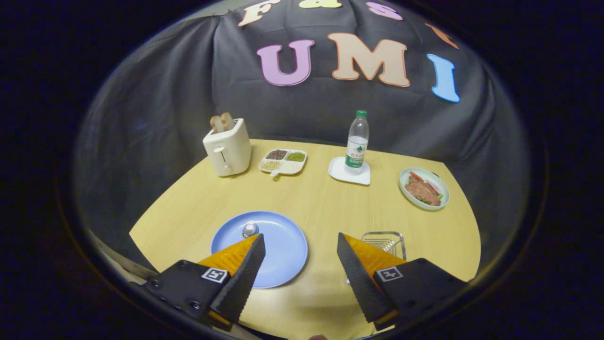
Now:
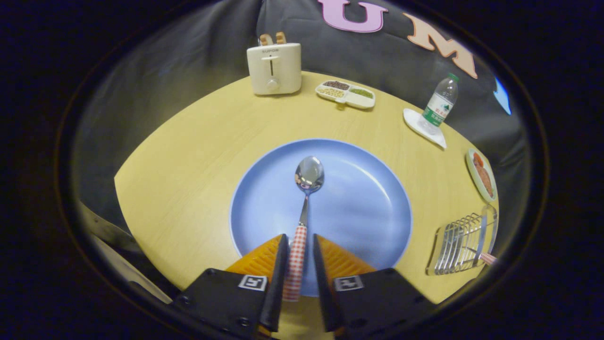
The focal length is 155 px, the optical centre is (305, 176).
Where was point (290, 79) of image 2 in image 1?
[238, 161]
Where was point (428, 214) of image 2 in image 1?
hidden
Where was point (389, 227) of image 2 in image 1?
[300, 257]
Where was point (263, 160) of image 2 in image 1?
[225, 228]
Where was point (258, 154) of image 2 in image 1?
[224, 223]
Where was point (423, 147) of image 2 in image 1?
[344, 191]
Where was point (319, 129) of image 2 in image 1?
[259, 200]
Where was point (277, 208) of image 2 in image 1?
hidden
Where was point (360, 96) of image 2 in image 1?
[292, 162]
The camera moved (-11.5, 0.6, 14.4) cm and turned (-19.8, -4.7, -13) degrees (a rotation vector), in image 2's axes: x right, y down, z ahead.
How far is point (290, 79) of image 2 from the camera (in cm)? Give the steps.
In image 1: (238, 161)
Lens distortion: too large to triangulate
Depth ≈ 29.8 cm
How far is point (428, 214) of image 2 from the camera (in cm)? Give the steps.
In image 1: hidden, so can't triangulate
Depth ≈ 17.6 cm
